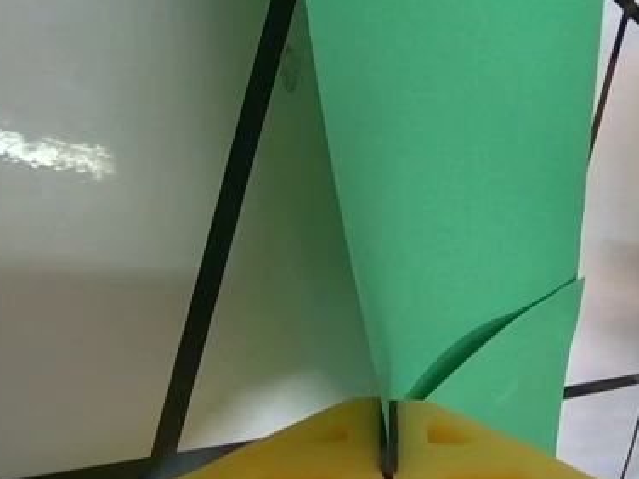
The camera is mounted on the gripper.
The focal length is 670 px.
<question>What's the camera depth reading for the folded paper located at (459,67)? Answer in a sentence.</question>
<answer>The photo places the folded paper located at (459,67) at a depth of 4.1 in.</answer>
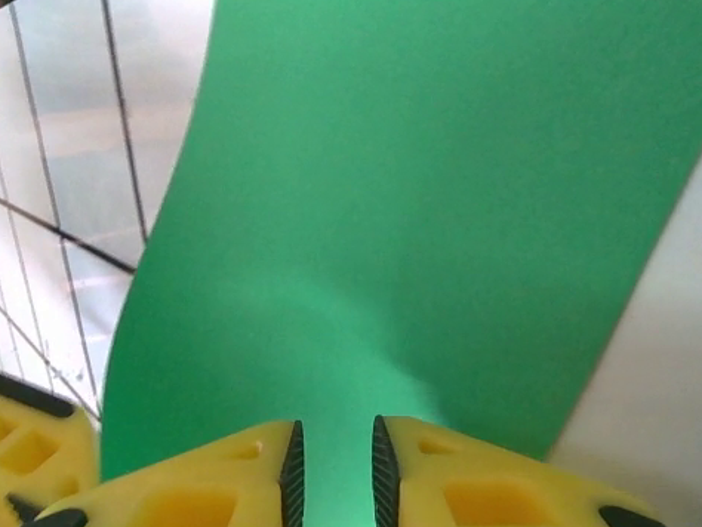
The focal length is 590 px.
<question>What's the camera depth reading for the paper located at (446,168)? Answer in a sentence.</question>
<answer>The photo places the paper located at (446,168) at a depth of 3.4 in.</answer>
